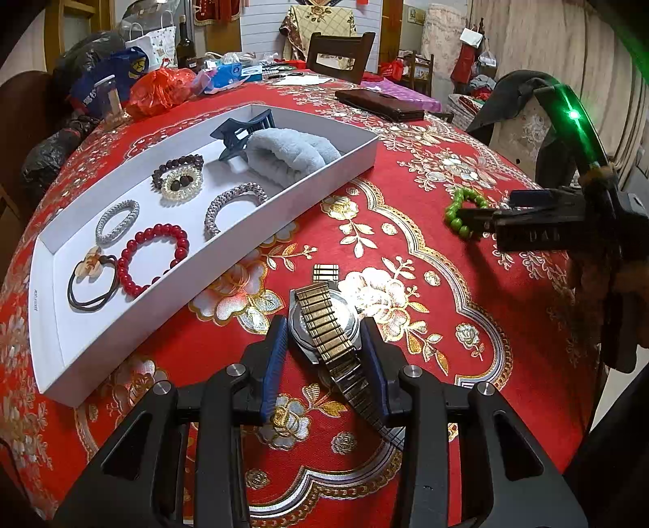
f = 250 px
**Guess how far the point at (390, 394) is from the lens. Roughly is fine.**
7 centimeters

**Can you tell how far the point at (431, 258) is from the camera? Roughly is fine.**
16 centimeters

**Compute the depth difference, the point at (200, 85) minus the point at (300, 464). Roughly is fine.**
41 centimeters

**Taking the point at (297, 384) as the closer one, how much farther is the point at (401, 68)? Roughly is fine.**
224 centimeters

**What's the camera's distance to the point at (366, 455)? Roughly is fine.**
9 centimeters

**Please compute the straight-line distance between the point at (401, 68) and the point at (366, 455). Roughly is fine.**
361 centimeters

